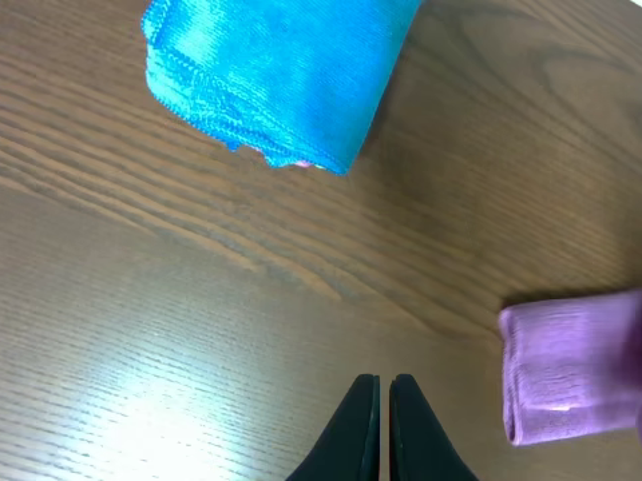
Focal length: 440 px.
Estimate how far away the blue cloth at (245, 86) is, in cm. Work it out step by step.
Actual size ≈ 13.7 cm
Opposite edges: (149, 86), (385, 86)
Apparent size = 385 - 149 = 236 px
Distance from the camera = focal length · actual size / apparent size = 440 · 13.7 / 236 = 25.5 cm
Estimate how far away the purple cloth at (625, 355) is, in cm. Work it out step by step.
Actual size ≈ 11.7 cm
Opposite edges: (623, 293), (629, 427)
Apparent size = √((629 - 623)² + (427 - 293)²) = 134 px
Distance from the camera = focal length · actual size / apparent size = 440 · 11.7 / 134 = 38.4 cm
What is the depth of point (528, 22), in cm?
38.2
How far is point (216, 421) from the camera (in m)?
0.30
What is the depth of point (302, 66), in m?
0.25
